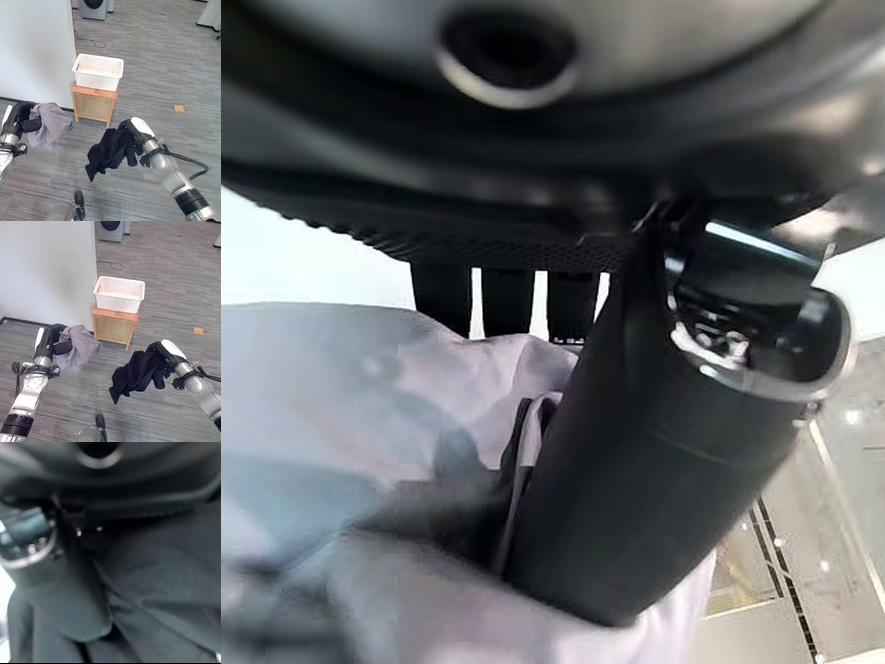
Compared with the spot at pixel (338, 422), is the spot at pixel (435, 643) farther from the camera? Write 1 for yes and 0 for no.
0
Compared with the spot at pixel (648, 113), is the spot at pixel (397, 250) farther from the camera? Write 1 for yes and 0 for no.
1
Compared with the spot at pixel (222, 607), is the spot at pixel (818, 174) farther from the camera? Write 1 for yes and 0 for no.
0
how far apart the spot at pixel (435, 643) and the spot at pixel (397, 250)
Round it. Write numbers in words.
nine centimetres
Tell me the distance between the camera and the spot at pixel (628, 200). Round it. Write numbers in words.
seven centimetres
Judging from the image, how far is the spot at pixel (648, 113) from the spot at pixel (222, 607)? Round it. Write numbers in words.
twelve centimetres
